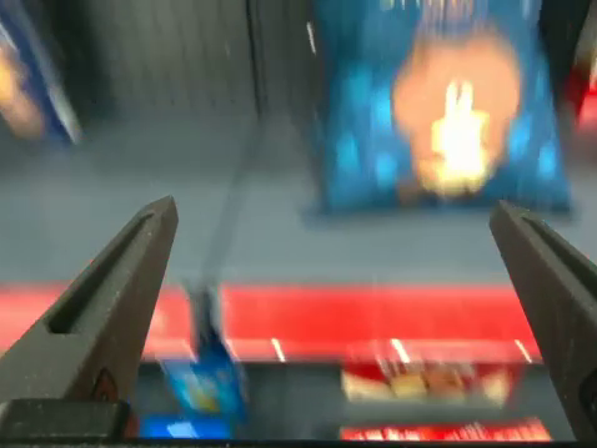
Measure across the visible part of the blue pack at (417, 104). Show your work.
Physical span: about 15.9 cm
Endpoints: (329, 105), (553, 104)
Span in the image = sqrt((553 - 329)^2 + (105 - 104)^2) = 224 px
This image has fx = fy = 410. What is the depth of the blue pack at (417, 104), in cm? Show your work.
Depth = focal length * physical span / span in the image = 410 * 15.9 / 224 = 29.1 cm
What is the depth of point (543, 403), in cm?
62.3
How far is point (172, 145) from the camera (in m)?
0.441
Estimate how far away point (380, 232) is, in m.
0.304
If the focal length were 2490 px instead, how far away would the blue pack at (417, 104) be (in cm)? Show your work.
Depth = focal length * physical span / span in the image = 2490 * 15.9 / 224 = 176.7 cm
